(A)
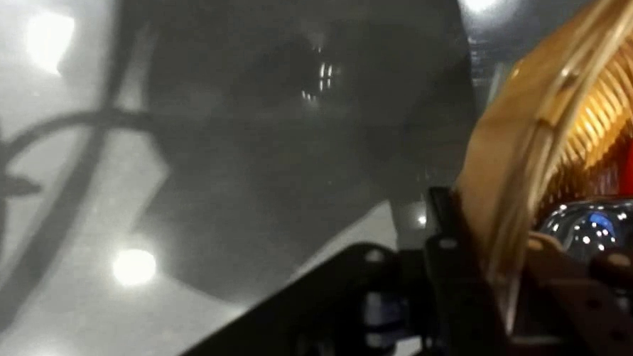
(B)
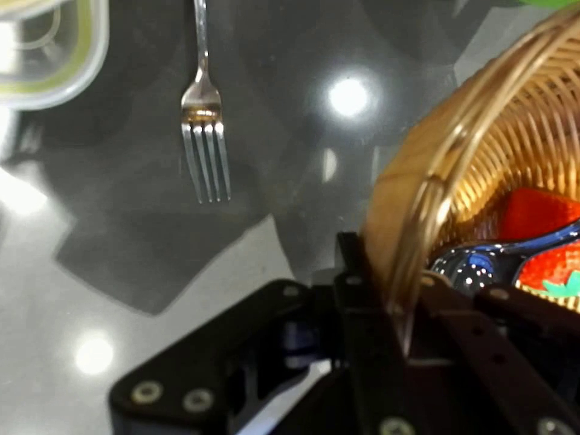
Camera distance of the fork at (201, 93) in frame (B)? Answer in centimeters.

26.1cm

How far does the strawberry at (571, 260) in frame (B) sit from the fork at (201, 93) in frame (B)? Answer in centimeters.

20.6cm

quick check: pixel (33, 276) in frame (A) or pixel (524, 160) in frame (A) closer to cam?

pixel (524, 160) in frame (A)

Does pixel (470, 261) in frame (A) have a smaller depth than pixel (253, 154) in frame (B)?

yes

